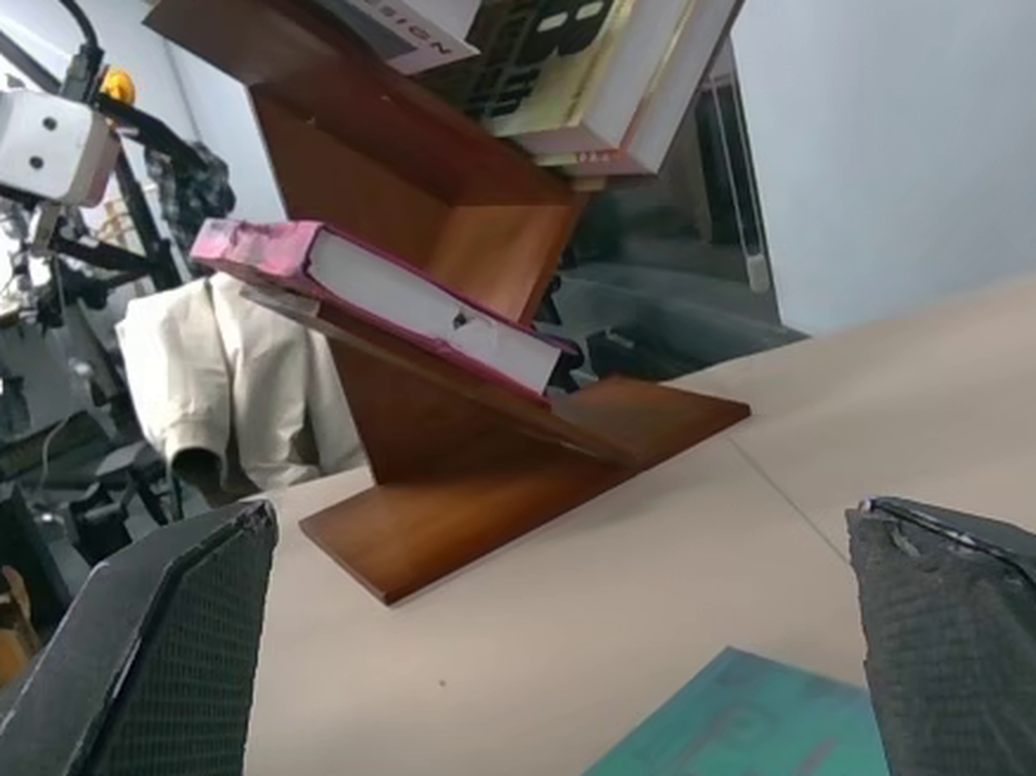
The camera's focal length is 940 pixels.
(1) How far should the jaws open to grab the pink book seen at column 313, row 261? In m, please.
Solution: 0.033 metres
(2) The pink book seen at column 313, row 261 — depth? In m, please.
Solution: 0.449 metres
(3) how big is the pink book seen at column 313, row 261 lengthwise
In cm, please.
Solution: 22.2 centimetres
